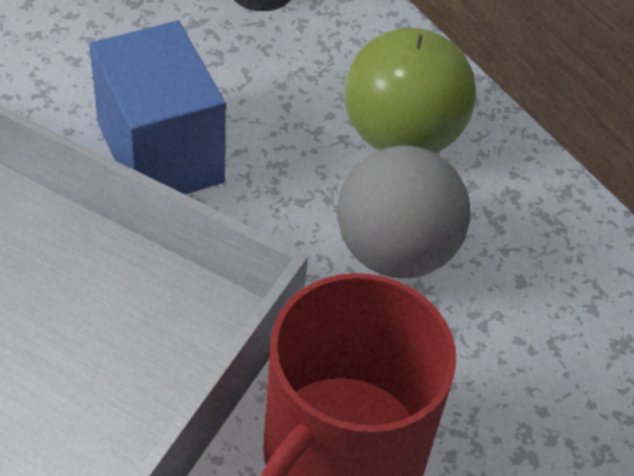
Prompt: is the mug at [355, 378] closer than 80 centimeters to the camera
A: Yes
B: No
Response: A

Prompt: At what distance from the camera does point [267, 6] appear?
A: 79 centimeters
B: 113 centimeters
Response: A

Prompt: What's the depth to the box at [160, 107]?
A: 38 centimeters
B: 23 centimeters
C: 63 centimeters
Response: C

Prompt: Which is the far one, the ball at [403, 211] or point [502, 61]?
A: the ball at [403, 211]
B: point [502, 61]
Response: B

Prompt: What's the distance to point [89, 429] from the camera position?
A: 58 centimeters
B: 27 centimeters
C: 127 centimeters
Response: A

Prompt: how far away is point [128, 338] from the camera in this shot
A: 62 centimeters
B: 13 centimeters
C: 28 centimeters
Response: A

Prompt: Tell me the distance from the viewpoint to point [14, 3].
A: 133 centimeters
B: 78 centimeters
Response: B

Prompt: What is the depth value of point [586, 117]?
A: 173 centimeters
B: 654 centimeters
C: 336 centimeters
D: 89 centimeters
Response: A

